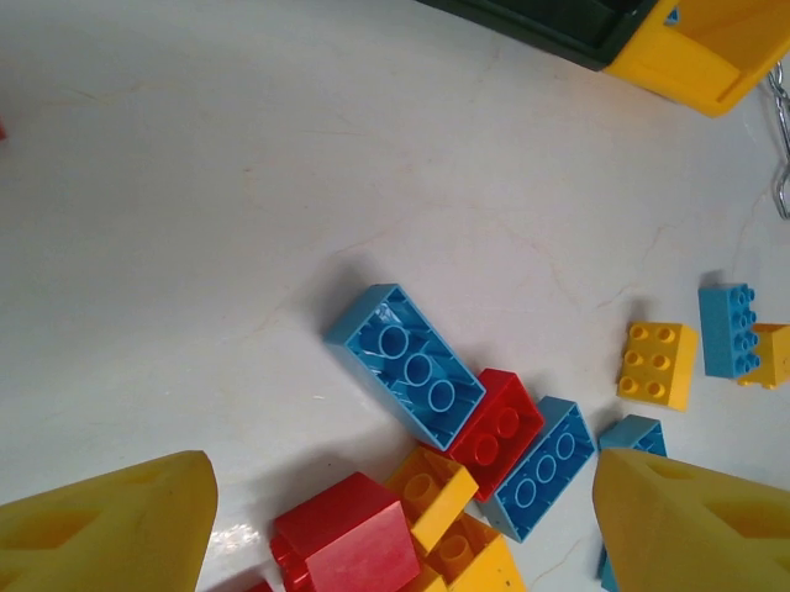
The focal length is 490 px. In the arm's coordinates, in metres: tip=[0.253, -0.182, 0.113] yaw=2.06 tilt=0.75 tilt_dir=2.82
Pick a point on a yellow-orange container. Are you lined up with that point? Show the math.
Yellow-orange container: at (706, 61)
Going straight down, the gripper lands at: (252, 402)
Error right in the picture: about 0.236 m
Error up in the picture: about 0.169 m
Picture right, in the arm's axes = (cos(yaw), sin(yaw)) = (cos(2.06), sin(2.06)) = (-0.470, 0.883)
Picture up, in the arm's axes = (-sin(yaw), cos(yaw)) = (-0.883, -0.470)
Move = error right * picture right + error up * picture up = 0.236 * (-0.470, 0.883) + 0.169 * (-0.883, -0.470) = (-0.260, 0.129) m
Target = tip + move = (0.253, -0.182) + (-0.260, 0.129) = (-0.007, -0.053) m
Length of the move = sqrt((-0.260)^2 + 0.129^2) = 0.290 m
Lined up (within 0.02 m)? 0.290 >= 0.02, so no
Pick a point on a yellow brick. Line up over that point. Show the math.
Yellow brick: at (657, 373)
Going straight down, the gripper lands at: (252, 402)
Error right in the picture: about 0.223 m
Error up in the picture: about -0.004 m
Picture right, in the arm's axes = (cos(yaw), sin(yaw)) = (cos(2.06), sin(2.06)) = (-0.470, 0.883)
Picture up, in the arm's axes = (-sin(yaw), cos(yaw)) = (-0.883, -0.470)
Move = error right * picture right + error up * picture up = 0.223 * (-0.470, 0.883) + (-0.004) * (-0.883, -0.470) = (-0.101, 0.199) m
Target = tip + move = (0.253, -0.182) + (-0.101, 0.199) = (0.152, 0.017) m
Length of the move = sqrt((-0.101)^2 + 0.199^2) = 0.223 m
Lined up before moving (within 0.02 m)? 0.223 >= 0.02, so no
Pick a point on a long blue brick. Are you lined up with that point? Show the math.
Long blue brick: at (728, 320)
Going straight down, the gripper lands at: (252, 402)
Error right in the picture: about 0.319 m
Error up in the picture: about 0.024 m
Picture right, in the arm's axes = (cos(yaw), sin(yaw)) = (cos(2.06), sin(2.06)) = (-0.470, 0.883)
Picture up, in the arm's axes = (-sin(yaw), cos(yaw)) = (-0.883, -0.470)
Move = error right * picture right + error up * picture up = 0.319 * (-0.470, 0.883) + 0.024 * (-0.883, -0.470) = (-0.171, 0.270) m
Target = tip + move = (0.253, -0.182) + (-0.171, 0.270) = (0.082, 0.088) m
Length of the move = sqrt((-0.171)^2 + 0.270^2) = 0.320 m
Lined up (within 0.02 m)? 0.320 >= 0.02, so no
